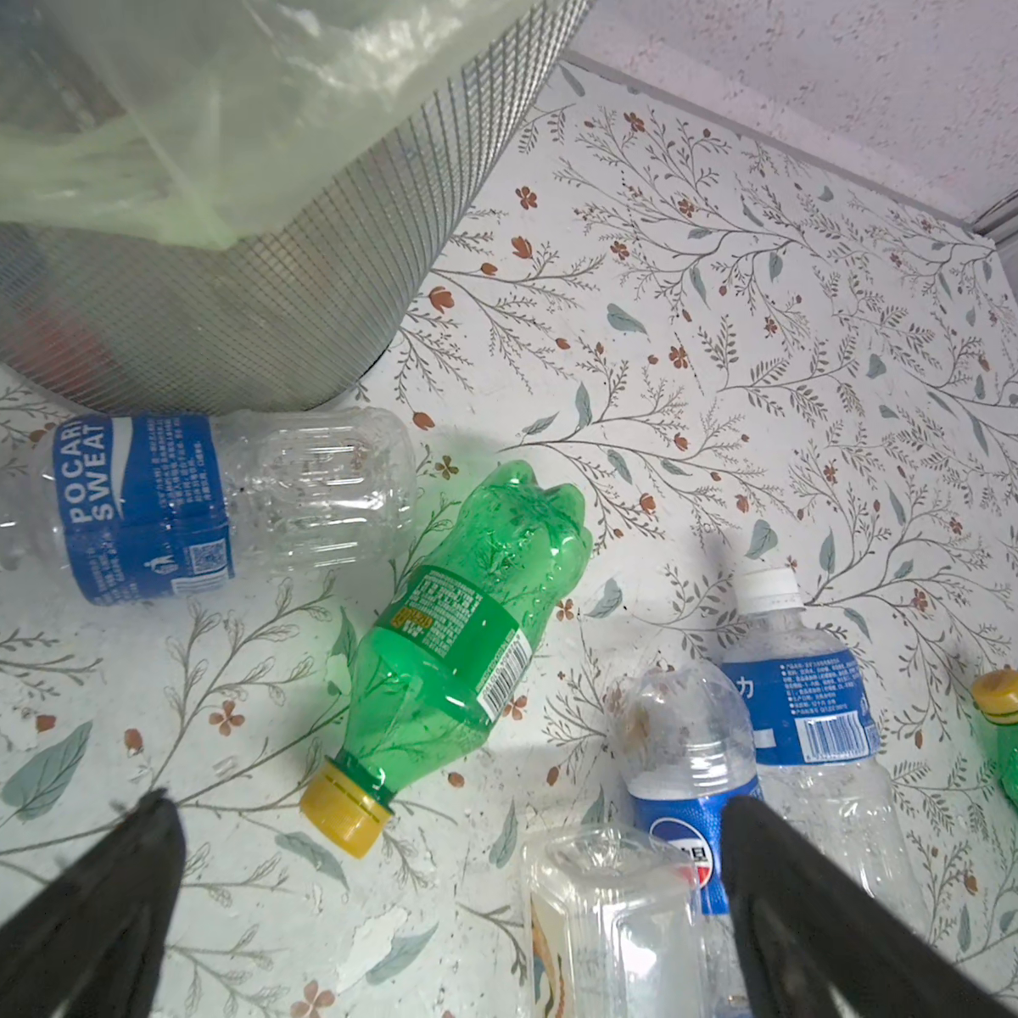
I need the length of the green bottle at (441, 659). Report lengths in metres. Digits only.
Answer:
0.152
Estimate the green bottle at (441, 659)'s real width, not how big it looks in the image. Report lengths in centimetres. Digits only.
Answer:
5.8
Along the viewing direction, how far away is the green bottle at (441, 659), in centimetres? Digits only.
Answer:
20.4
